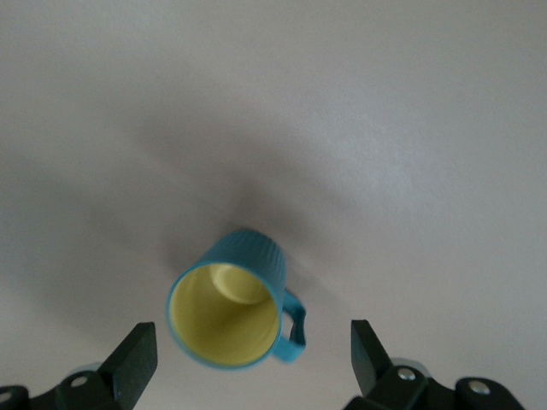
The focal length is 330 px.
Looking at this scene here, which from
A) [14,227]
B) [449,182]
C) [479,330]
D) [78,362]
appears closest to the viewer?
[449,182]

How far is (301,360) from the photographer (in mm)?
324

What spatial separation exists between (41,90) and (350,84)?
0.28 meters

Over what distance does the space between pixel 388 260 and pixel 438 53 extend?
0.18 m

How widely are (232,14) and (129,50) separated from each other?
9.5cm

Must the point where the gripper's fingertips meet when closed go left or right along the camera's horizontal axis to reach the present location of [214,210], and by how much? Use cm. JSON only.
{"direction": "left", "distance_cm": 4.6}

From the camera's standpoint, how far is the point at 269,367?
1.077ft

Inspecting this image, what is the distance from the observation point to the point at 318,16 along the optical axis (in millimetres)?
266

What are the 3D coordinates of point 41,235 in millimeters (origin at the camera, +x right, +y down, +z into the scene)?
(-232, 29, 324)

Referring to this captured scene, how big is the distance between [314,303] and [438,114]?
19.8 centimetres

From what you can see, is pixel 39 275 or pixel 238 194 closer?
pixel 238 194

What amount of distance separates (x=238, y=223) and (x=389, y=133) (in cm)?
15.4

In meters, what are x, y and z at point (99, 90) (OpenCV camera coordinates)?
(-0.157, -0.103, 0.293)

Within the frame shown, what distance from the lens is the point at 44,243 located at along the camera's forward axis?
0.33 metres

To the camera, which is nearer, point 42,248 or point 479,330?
point 479,330

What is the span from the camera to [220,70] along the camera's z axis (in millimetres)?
281

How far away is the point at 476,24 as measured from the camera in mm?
257

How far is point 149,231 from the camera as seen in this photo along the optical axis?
1.027ft

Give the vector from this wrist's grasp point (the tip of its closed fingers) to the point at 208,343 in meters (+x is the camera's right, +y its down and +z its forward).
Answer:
(-0.040, 0.046, 0.089)

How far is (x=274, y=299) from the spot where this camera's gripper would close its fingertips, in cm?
6.1

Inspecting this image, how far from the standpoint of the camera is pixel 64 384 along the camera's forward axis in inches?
4.02

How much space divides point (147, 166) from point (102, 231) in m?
0.08

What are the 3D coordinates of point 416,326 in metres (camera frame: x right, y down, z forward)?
(0.132, 0.112, 0.307)

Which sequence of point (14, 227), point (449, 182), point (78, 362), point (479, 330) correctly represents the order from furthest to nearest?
point (78, 362) → point (14, 227) → point (479, 330) → point (449, 182)

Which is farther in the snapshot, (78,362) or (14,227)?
(78,362)

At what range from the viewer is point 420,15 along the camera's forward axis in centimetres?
25.9

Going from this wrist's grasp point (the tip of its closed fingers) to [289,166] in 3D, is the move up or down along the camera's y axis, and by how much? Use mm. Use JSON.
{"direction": "up", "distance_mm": 95}
